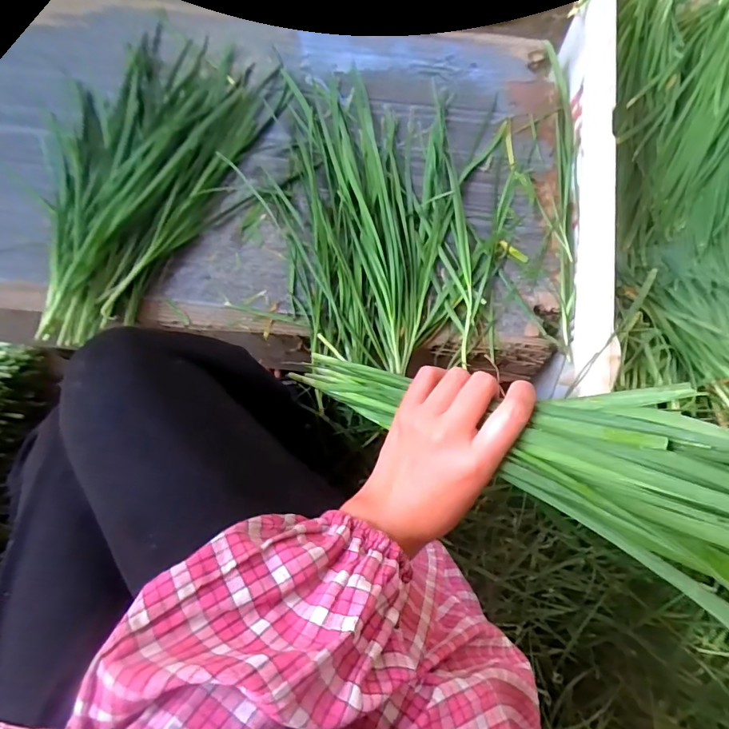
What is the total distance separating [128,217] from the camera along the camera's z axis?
18.36 inches

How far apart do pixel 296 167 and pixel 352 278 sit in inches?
6.17

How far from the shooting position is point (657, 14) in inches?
21.99

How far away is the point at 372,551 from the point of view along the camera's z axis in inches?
9.26

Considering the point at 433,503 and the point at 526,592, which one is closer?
the point at 433,503

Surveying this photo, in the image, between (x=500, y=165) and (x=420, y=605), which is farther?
(x=500, y=165)

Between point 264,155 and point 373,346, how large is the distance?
254 millimetres

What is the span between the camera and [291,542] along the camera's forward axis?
0.228 meters

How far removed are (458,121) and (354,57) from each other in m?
0.153

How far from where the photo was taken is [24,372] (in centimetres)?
69.5

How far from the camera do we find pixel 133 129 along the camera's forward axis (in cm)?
51.3

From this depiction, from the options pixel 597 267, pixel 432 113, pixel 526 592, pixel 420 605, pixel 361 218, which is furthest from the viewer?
pixel 526 592

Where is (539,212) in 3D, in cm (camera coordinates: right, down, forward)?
(18.6, -16.2, 49.4)

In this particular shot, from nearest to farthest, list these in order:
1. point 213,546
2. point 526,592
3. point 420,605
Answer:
point 213,546 < point 420,605 < point 526,592

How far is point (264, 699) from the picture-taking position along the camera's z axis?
174 mm

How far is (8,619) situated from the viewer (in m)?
0.317

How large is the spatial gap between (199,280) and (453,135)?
0.325 m

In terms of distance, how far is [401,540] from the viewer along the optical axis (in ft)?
0.819

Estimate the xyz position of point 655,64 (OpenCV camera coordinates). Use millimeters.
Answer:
(359, -370, 573)

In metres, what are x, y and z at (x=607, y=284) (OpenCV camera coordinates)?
(0.217, -0.072, 0.415)

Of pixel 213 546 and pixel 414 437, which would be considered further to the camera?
pixel 414 437

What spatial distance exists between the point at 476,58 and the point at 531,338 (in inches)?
14.99
